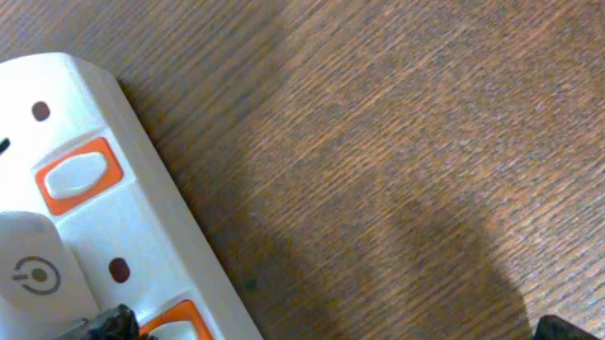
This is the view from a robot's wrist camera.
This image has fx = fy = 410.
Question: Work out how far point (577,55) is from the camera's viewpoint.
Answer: ~0.102 metres.

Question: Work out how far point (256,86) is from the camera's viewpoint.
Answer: ~0.135 metres.

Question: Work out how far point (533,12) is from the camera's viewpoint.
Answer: ~0.108 metres.

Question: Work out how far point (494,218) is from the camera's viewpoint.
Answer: ~0.104 metres.

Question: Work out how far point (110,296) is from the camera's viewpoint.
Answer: ~0.112 metres.

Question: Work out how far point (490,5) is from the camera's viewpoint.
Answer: ~0.112 metres.

